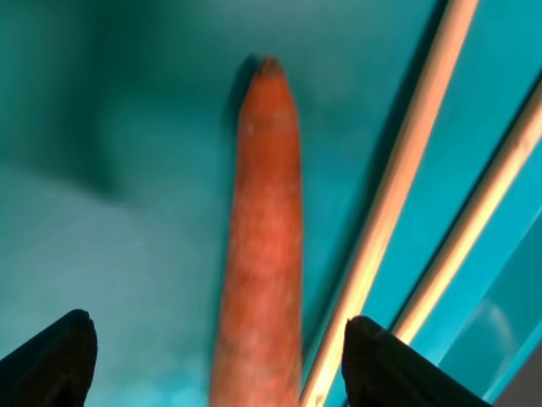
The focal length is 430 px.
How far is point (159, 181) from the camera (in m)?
0.119
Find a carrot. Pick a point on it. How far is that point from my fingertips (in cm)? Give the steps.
Where the fingertips would meet: pixel (217, 333), depth ≈ 9.5 cm
Carrot: pixel (255, 371), depth ≈ 12.1 cm
Forward = object depth − fingertip depth = 12.1 − 9.5 = 2.6 cm
Right of the fingertips ≈ 1.1 cm
Down from the fingertips ≈ 2.0 cm
Straight-line distance = √(forward² + right² + down²) = √(2.6² + 1.1² + 2.0²) = 3.5 cm
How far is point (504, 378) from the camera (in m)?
0.152
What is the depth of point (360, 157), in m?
0.124
